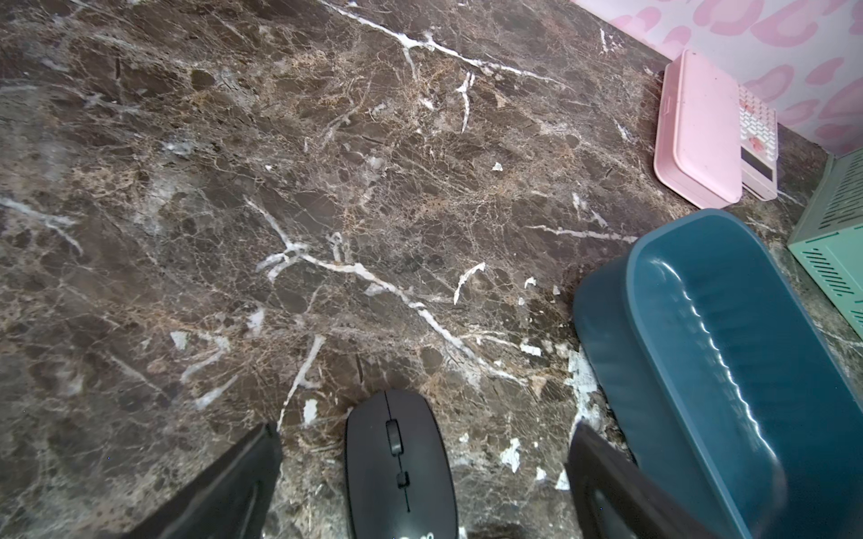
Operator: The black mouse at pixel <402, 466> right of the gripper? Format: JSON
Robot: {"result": false}
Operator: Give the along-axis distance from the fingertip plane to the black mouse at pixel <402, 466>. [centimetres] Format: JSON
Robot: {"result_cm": 3.7}
